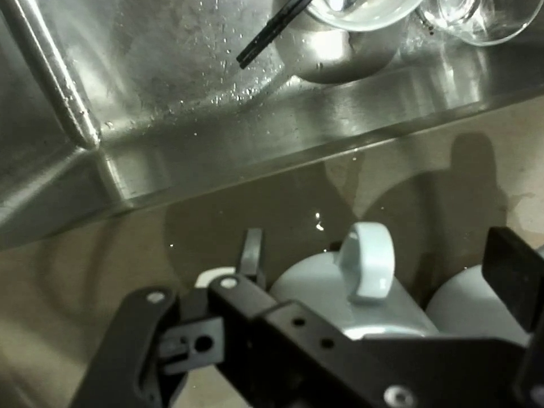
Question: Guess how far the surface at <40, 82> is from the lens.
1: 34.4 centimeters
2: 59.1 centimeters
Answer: 1

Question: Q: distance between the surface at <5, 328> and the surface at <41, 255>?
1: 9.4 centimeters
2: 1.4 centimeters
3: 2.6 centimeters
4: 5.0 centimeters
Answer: 4

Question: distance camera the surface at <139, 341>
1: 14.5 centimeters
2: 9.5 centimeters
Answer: 2

